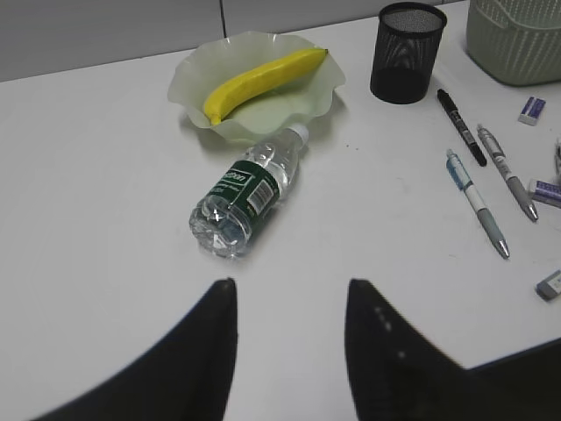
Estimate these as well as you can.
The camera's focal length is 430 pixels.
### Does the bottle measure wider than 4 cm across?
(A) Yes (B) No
(A) Yes

